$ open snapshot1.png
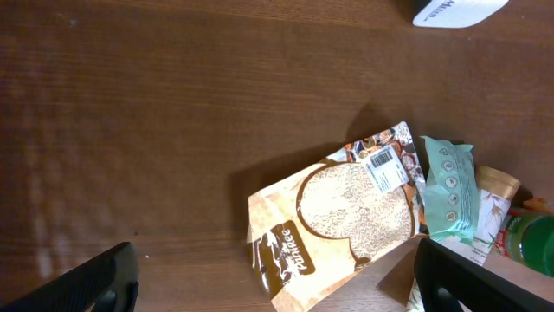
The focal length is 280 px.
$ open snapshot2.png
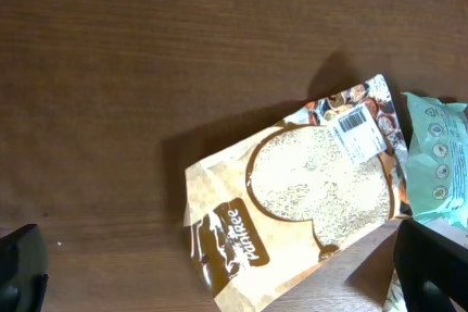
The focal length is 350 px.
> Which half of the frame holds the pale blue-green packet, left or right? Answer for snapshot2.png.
right
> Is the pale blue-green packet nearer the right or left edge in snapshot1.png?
right
